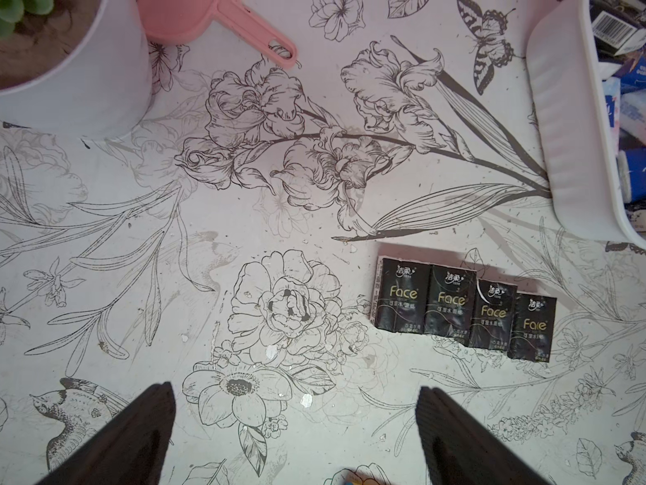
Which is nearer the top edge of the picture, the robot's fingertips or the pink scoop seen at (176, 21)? the pink scoop seen at (176, 21)
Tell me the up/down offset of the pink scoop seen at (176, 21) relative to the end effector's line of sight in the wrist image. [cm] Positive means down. -13.9
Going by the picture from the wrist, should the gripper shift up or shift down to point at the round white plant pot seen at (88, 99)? up
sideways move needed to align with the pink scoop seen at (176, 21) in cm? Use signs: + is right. -10.6
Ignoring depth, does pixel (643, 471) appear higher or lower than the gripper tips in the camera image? lower
